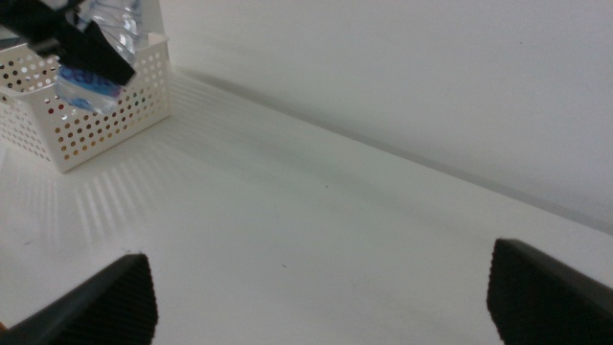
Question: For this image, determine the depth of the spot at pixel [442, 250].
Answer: 56.4 cm

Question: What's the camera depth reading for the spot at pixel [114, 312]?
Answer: 10.2 cm

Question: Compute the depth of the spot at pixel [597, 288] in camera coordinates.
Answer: 9.0 cm

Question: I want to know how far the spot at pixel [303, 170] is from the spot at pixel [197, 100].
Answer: 31.1 cm

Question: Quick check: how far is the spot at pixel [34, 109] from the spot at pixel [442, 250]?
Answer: 58.1 cm

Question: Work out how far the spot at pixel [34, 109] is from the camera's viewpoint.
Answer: 59.6 cm

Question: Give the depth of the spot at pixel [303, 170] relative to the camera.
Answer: 69.6 cm

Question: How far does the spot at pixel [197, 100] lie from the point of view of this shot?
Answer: 87.4 cm

